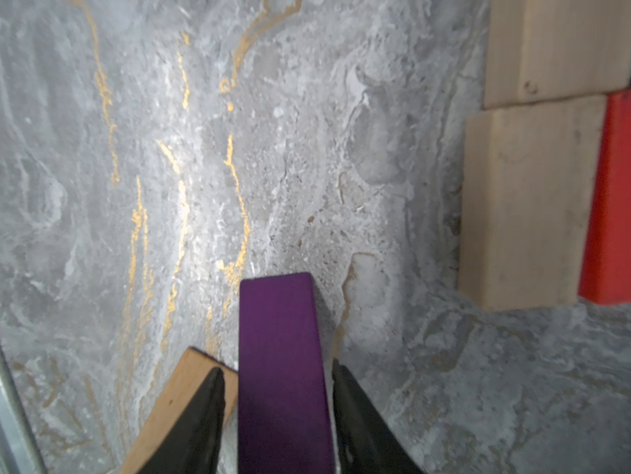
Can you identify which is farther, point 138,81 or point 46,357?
point 46,357

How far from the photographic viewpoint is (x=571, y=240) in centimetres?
9.7

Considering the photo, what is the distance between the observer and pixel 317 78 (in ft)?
0.286

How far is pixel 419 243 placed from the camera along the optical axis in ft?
0.347

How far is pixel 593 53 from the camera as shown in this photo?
8.3 cm

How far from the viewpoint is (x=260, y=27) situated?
0.082m

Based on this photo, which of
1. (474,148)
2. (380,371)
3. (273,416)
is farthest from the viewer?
(380,371)

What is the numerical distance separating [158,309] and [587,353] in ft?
0.579

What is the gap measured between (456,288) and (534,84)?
0.216 ft

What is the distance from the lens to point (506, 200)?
0.090 meters

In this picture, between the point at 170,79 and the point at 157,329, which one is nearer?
the point at 170,79

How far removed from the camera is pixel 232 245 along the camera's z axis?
0.099m

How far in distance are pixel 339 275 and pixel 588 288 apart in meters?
0.081

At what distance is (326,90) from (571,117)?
7.1 centimetres

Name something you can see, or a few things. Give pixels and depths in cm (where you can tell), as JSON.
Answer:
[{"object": "purple block", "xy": [278, 320]}, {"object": "tabletop", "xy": [118, 185], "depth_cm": 8.9}]

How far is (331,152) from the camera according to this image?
0.094 m

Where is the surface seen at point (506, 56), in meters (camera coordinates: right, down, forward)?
(0.055, -0.049, 0.085)

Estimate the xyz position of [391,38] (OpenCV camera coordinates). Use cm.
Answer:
(2.3, -5.9, 8.7)
